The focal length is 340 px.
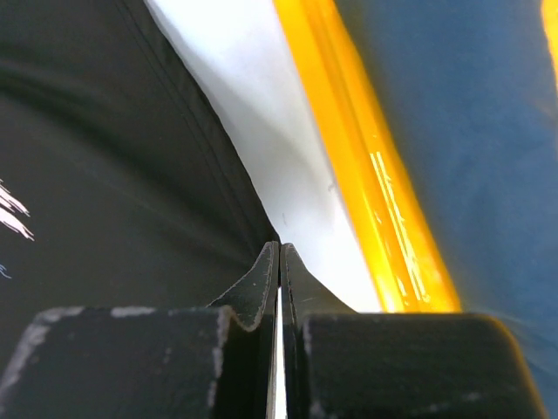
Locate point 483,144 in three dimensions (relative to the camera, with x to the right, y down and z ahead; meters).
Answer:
(0.101, -0.032, 0.171)

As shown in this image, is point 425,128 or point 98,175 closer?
point 425,128

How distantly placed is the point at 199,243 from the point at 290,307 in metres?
0.210

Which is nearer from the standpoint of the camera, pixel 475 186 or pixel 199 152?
pixel 475 186

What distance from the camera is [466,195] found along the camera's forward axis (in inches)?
7.20

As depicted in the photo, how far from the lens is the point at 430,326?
0.034 meters

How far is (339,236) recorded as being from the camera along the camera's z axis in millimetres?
245

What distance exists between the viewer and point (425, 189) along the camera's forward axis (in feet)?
0.649

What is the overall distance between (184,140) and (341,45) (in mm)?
133

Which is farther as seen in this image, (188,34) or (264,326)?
(188,34)

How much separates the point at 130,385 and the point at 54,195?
1.135ft

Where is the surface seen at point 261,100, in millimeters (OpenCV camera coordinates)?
(-15, -75, 239)

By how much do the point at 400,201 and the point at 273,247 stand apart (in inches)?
4.11

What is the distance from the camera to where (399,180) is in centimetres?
20.4

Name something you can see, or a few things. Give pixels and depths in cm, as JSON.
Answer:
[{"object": "teal cloth", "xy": [471, 131], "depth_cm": 17.2}, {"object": "black cloth", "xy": [105, 175], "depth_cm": 29.1}]

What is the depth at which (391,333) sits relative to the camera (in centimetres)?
3.3

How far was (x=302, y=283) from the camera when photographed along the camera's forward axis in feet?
0.317

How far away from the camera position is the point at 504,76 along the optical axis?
0.158m
